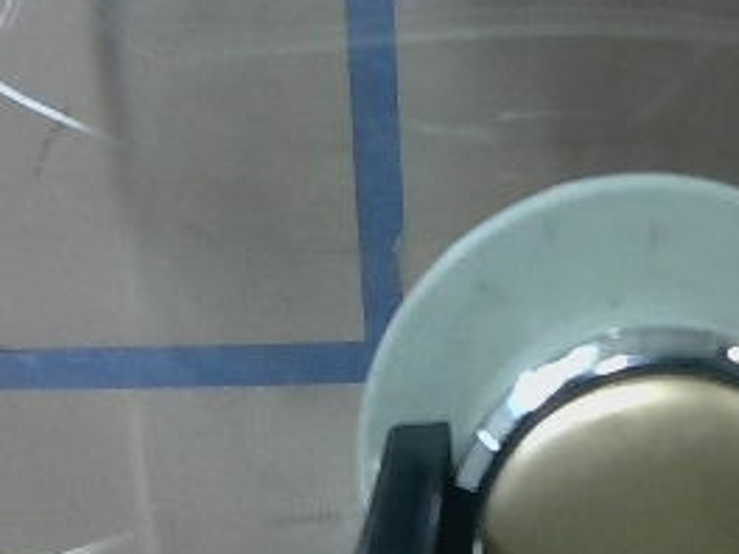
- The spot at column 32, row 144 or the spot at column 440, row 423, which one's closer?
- The spot at column 440, row 423
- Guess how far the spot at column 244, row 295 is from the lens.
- 30.1 centimeters
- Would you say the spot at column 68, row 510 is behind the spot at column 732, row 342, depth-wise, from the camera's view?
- Yes
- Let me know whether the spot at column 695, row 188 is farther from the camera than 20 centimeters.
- No
